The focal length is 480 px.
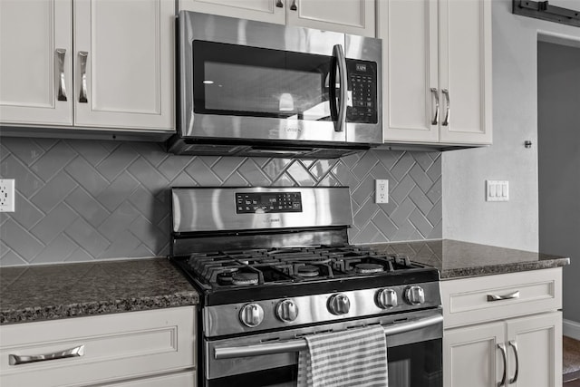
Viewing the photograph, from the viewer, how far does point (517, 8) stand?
8.79 ft

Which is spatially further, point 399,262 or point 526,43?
point 526,43

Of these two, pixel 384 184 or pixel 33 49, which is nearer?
pixel 33 49

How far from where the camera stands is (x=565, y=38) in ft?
9.45

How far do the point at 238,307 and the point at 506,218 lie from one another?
76.0 inches

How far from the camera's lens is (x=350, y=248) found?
2.03m

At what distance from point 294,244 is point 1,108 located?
1203 millimetres

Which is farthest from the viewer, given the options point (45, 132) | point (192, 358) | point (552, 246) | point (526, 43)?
point (552, 246)

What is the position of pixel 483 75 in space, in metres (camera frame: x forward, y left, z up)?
(2.20, -0.89, 0.54)

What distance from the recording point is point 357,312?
4.95 ft

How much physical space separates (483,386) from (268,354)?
961mm

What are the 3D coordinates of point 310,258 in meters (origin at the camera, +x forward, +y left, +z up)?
(1.75, -0.07, -0.24)

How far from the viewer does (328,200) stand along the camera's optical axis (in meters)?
2.17

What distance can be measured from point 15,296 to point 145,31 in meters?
0.94

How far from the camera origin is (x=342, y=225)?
2.19 metres

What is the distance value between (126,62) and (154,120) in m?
0.21

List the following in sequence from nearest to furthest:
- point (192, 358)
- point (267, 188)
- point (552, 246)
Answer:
1. point (192, 358)
2. point (267, 188)
3. point (552, 246)

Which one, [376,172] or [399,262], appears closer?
[399,262]

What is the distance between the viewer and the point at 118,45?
62.9 inches

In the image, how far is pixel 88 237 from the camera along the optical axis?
6.04 feet

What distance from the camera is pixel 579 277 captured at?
3645 millimetres

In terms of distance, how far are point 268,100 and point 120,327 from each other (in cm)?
93

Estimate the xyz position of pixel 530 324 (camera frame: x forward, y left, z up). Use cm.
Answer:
(189, -95, -52)
